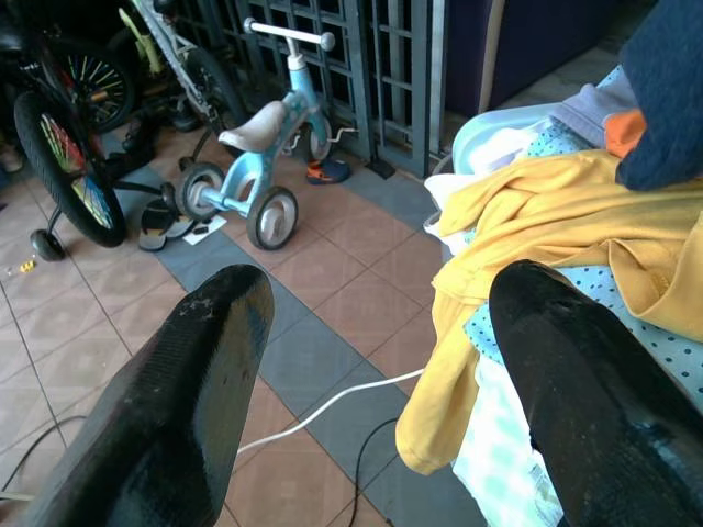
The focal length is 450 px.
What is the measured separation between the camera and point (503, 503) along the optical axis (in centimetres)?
27.0

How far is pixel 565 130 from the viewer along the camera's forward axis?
0.331 m

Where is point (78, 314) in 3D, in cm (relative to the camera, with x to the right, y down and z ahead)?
(-73.2, 13.9, 118.1)

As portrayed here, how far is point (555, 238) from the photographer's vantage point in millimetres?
232

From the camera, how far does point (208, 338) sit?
0.068m

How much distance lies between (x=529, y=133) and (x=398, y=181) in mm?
1039

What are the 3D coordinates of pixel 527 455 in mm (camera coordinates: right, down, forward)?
(91, 102, 235)

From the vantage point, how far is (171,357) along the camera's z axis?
64mm

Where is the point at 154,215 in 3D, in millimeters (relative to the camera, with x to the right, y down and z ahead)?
(-616, -142, 1373)

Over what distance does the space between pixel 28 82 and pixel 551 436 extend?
1604 millimetres

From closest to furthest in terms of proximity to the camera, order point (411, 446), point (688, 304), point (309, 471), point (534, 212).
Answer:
point (688, 304)
point (534, 212)
point (411, 446)
point (309, 471)

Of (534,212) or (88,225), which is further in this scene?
(88,225)

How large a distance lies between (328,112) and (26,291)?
1060 mm

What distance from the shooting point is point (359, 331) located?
3.433 feet

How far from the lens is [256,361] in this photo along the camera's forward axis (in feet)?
0.320

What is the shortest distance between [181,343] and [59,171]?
125.4 centimetres

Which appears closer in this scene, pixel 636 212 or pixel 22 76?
pixel 636 212

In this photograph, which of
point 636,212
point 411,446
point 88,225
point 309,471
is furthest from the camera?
point 88,225

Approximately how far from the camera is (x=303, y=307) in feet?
3.630

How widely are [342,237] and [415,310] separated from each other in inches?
12.62

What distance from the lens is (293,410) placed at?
3.066 feet

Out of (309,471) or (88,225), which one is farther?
(88,225)

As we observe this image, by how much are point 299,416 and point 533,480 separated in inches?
29.57
